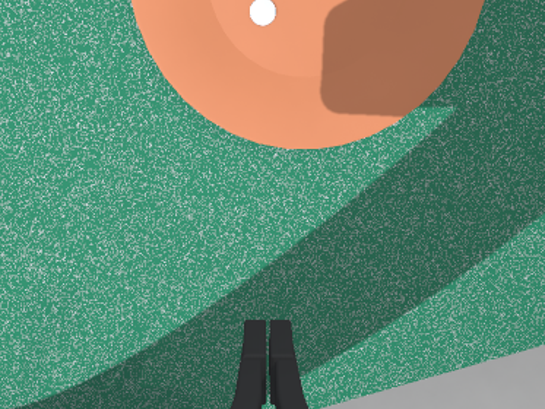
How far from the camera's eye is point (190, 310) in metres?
0.444

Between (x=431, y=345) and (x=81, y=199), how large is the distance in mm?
338

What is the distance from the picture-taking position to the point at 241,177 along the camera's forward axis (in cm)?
39.5

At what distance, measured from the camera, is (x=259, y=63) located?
0.355 meters

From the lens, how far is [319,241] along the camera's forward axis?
0.421 m

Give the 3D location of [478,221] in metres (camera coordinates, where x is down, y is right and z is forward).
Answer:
(0.014, 0.172, 0.419)

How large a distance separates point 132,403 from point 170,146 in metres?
0.264

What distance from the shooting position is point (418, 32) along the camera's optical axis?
0.345 meters

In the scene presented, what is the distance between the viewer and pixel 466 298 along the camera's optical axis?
1.475ft

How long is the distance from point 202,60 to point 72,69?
0.318 feet

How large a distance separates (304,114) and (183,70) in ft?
0.304

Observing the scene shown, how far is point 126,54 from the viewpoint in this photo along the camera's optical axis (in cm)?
35.3

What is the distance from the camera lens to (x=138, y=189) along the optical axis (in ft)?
1.297

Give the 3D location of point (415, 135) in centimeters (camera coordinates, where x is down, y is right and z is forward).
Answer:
(-5.4, 11.1, 38.6)

